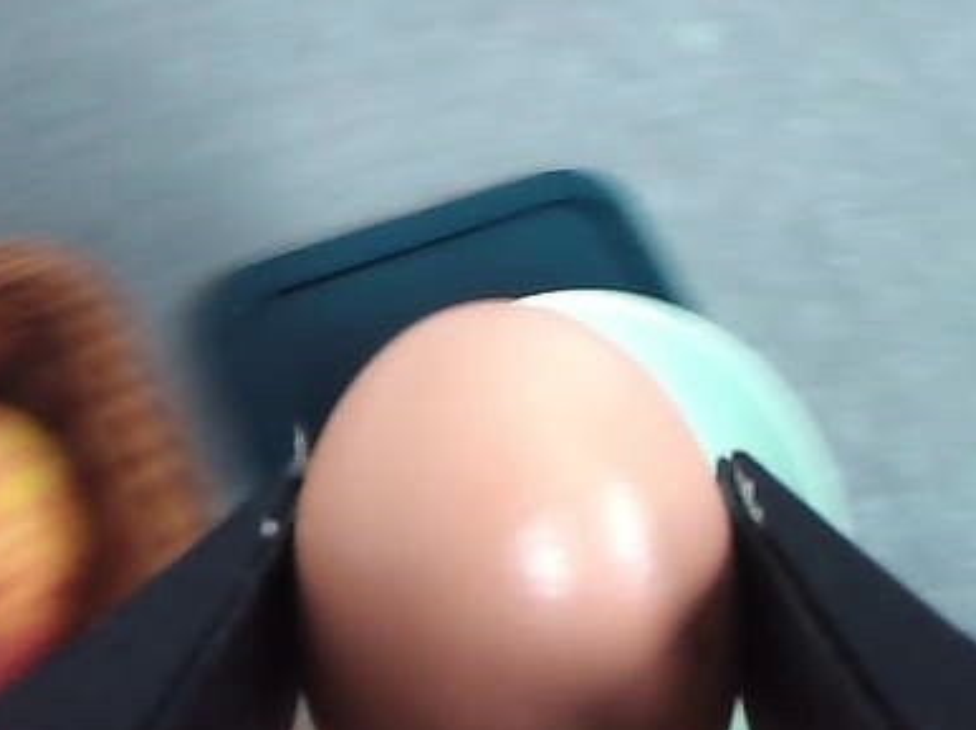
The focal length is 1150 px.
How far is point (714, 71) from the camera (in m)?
0.501
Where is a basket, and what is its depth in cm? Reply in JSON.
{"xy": [16, 322], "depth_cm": 31.0}
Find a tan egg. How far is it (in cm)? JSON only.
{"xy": [514, 534], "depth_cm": 9.4}
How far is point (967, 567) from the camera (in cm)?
40.5
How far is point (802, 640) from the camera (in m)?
0.093
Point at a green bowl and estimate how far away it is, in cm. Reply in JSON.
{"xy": [739, 407], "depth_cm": 35.5}
